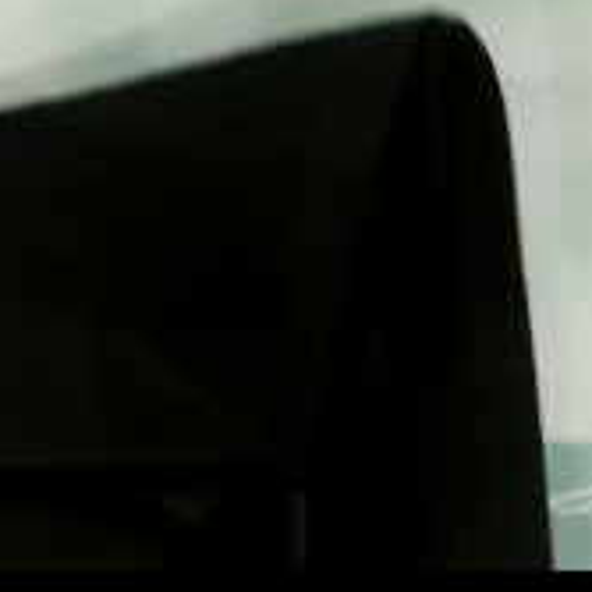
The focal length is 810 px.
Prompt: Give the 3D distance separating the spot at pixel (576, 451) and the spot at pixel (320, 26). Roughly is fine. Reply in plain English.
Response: They're about 6 inches apart.

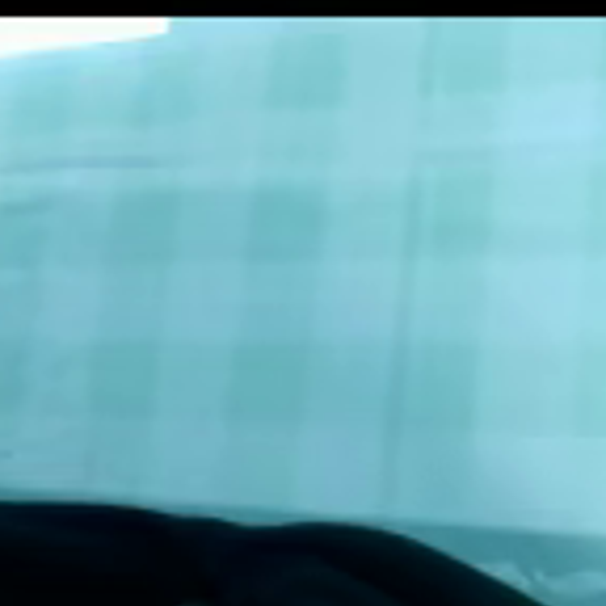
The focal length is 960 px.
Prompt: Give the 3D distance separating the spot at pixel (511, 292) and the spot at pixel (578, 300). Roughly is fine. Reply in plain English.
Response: They're about 1 inch apart.

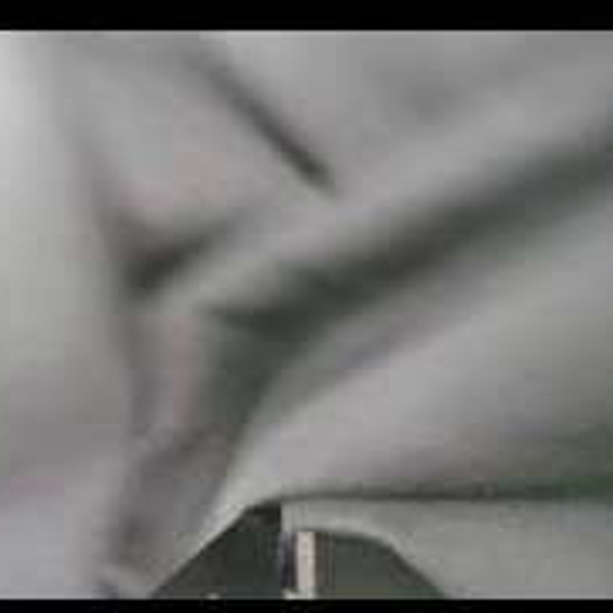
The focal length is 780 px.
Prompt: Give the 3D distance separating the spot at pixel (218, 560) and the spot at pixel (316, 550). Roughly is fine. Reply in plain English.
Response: They're about 1 inch apart.

